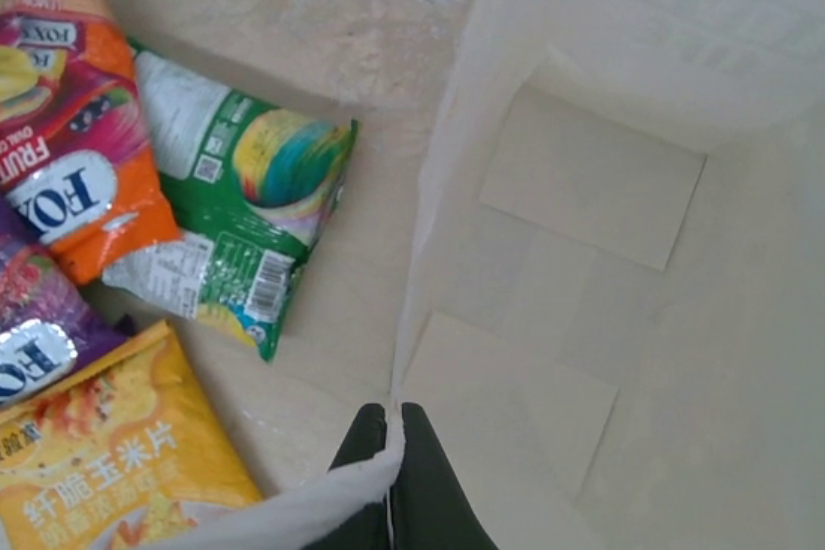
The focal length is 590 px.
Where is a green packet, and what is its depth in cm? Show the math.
Location: (253, 171)
Opposite edges: (165, 308), (243, 94)
Span in pixels = √((243 − 165)² + (308 − 94)²) = 228 px
True span ≈ 12.0 cm
Distance = focal length × true span / span in pixels = 590 × 12.0 / 228 = 31.1 cm
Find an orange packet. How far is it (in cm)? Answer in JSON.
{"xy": [33, 81], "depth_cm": 29.9}
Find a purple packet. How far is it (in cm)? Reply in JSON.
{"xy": [3, 328], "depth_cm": 29.6}
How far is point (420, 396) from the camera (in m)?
0.322
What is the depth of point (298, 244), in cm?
29.8
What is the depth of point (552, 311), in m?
0.321
